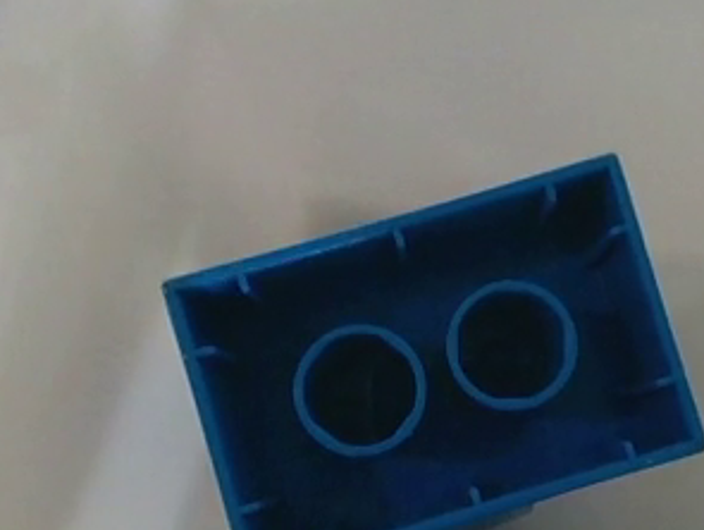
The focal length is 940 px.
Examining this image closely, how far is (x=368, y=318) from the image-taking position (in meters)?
0.100

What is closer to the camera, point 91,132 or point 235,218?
point 91,132

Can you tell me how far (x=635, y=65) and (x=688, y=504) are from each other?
7.4 centimetres

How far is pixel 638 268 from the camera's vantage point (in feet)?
0.299

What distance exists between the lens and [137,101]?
10.3 cm

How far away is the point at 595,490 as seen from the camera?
0.481 ft

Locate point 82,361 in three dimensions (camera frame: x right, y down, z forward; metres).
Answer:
(-0.028, 0.010, 0.101)

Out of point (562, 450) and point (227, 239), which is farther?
point (227, 239)

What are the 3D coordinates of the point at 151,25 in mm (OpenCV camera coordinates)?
(-20, -24, 103)

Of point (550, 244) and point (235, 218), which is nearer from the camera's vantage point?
point (550, 244)

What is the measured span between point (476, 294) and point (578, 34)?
0.112 ft

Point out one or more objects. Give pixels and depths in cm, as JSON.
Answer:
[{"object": "larger blue brick", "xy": [437, 368], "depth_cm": 9.7}]

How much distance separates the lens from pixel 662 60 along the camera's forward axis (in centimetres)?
10.6

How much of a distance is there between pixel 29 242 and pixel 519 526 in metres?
0.090

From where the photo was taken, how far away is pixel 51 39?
0.319 feet

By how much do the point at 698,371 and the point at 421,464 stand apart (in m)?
0.075

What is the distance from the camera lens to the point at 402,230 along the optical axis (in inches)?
3.71

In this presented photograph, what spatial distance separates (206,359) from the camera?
0.310 feet
